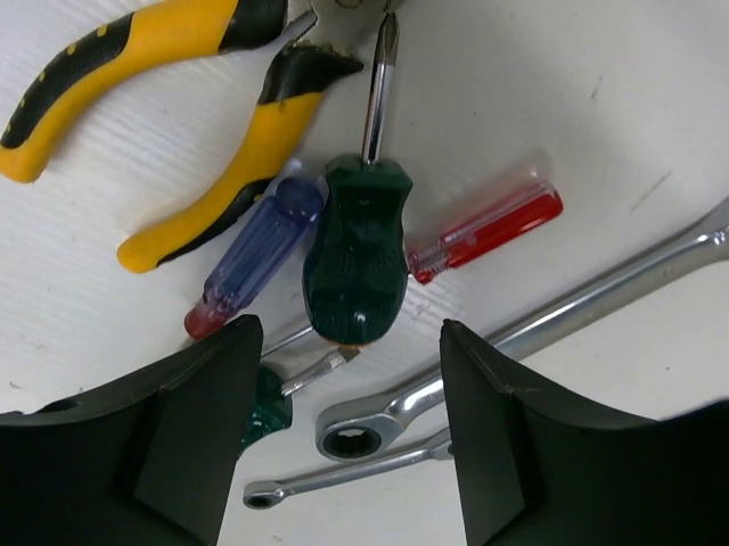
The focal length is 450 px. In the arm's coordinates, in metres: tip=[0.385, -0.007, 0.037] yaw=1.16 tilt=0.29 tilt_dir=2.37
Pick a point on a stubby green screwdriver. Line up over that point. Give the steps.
Stubby green screwdriver: pixel (355, 267)
Going straight down, the gripper lands at: (346, 327)
Gap right in the picture ~ 0.003 m
Gap up in the picture ~ 0.025 m
Picture right, in the arm's axes = (cos(yaw), sin(yaw)) = (cos(1.16), sin(1.16)) = (0.399, 0.917)
Picture up, in the arm's axes = (-sin(yaw), cos(yaw)) = (-0.917, 0.399)
Move = gap right * picture right + gap up * picture up = 0.003 * (0.399, 0.917) + 0.025 * (-0.917, 0.399) = (-0.022, 0.013) m
Target = tip + move = (0.385, -0.007) + (-0.022, 0.013) = (0.363, 0.006) m
Length of the move = sqrt((-0.022)**2 + 0.013**2) = 0.026 m
Lined up before moving (within 0.02 m)? 0.026 >= 0.02, so no
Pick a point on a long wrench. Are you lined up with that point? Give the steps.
Long wrench: pixel (570, 313)
Going straight down, the gripper lands at: (346, 327)
Gap right in the picture ~ 0.094 m
Gap up in the picture ~ -0.019 m (measured in the arm's xy plane; from this camera angle, the point appears above the landing spot)
Picture right, in the arm's axes = (cos(yaw), sin(yaw)) = (cos(1.16), sin(1.16)) = (0.399, 0.917)
Picture up, in the arm's axes = (-sin(yaw), cos(yaw)) = (-0.917, 0.399)
Move = gap right * picture right + gap up * picture up = 0.094 * (0.399, 0.917) + (-0.019) * (-0.917, 0.399) = (0.055, 0.079) m
Target = tip + move = (0.385, -0.007) + (0.055, 0.079) = (0.440, 0.072) m
Length of the move = sqrt(0.055**2 + 0.079**2) = 0.096 m
Lined up (within 0.02 m)? 0.096 >= 0.02, so no
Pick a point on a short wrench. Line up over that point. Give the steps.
Short wrench: pixel (341, 477)
Going straight down, the gripper lands at: (346, 327)
Gap right in the picture ~ -0.003 m
Gap up in the picture ~ -0.131 m
Picture right, in the arm's axes = (cos(yaw), sin(yaw)) = (cos(1.16), sin(1.16)) = (0.399, 0.917)
Picture up, in the arm's axes = (-sin(yaw), cos(yaw)) = (-0.917, 0.399)
Move = gap right * picture right + gap up * picture up = -0.003 * (0.399, 0.917) + (-0.131) * (-0.917, 0.399) = (0.119, -0.055) m
Target = tip + move = (0.385, -0.007) + (0.119, -0.055) = (0.504, -0.062) m
Length of the move = sqrt(0.119**2 + (-0.055)**2) = 0.131 m
Lined up before moving (within 0.02 m)? 0.131 >= 0.02, so no
